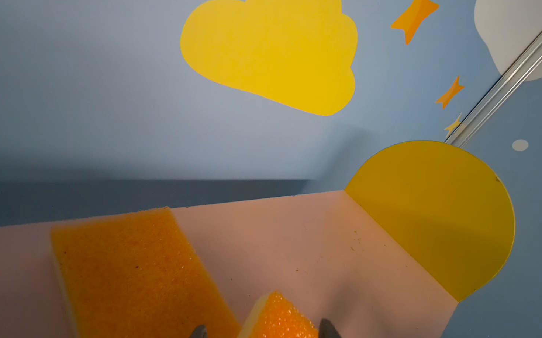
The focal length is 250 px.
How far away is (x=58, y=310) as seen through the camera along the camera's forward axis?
11.4 cm

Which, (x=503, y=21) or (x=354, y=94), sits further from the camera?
(x=503, y=21)

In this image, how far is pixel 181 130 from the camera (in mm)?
275

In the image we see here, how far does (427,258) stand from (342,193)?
0.449 ft

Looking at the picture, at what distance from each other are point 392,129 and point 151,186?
0.448m

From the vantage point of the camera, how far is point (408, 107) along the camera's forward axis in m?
0.487

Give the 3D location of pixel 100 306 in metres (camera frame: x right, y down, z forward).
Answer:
(-0.081, 0.062, 0.111)

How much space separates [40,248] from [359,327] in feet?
0.774

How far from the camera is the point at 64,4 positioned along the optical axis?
6.93 inches

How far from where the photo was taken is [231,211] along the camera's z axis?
0.792ft

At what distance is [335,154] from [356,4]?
8.71 inches

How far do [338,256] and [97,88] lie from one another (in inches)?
10.95

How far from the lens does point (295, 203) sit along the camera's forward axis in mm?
310

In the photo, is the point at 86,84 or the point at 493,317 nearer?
the point at 86,84

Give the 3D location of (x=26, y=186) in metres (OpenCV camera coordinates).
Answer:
(-0.234, 0.016, 0.228)

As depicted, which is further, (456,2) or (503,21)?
(503,21)

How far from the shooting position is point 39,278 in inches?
4.77

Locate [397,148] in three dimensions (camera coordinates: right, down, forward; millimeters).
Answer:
(176, -24, 356)

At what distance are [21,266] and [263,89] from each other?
9.82 inches

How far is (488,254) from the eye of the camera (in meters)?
0.288

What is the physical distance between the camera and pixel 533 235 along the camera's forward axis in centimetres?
56.4

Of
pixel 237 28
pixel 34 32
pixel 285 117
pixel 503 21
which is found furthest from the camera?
pixel 503 21

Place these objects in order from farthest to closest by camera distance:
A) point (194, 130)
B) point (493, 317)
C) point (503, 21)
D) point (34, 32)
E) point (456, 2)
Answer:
1. point (493, 317)
2. point (503, 21)
3. point (456, 2)
4. point (194, 130)
5. point (34, 32)
